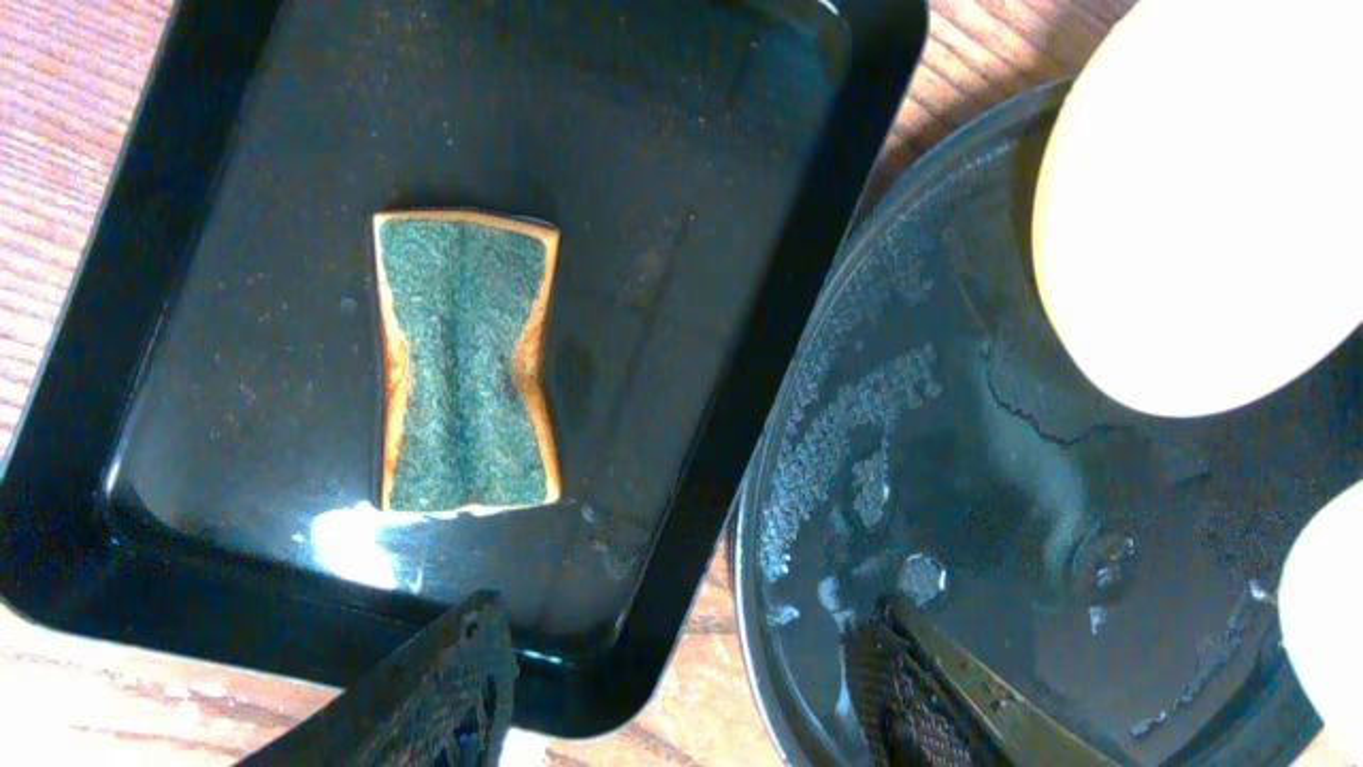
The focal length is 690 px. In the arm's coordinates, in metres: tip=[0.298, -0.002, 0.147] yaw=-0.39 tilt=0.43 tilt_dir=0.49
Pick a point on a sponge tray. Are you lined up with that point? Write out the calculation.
Sponge tray: pixel (703, 254)
Spot straight below the gripper: (560, 426)
Error right in the picture ≈ 0.051 m
Error up in the picture ≈ 0.060 m
Picture right, in the arm's axes = (cos(yaw), sin(yaw)) = (cos(-0.39), sin(-0.39)) = (0.925, -0.380)
Picture up, in the arm's axes = (-sin(yaw), cos(yaw)) = (0.380, 0.925)
Move = error right × picture right + error up × picture up = 0.051 × (0.925, -0.380) + 0.060 × (0.380, 0.925) = (0.070, 0.036) m
Target = tip + move = (0.298, -0.002) + (0.070, 0.036) = (0.368, 0.034) m
Length of the move = √(0.070² + 0.036²) = 0.079 m
Lined up (within 0.02 m)? 0.079 ≥ 0.02, so no
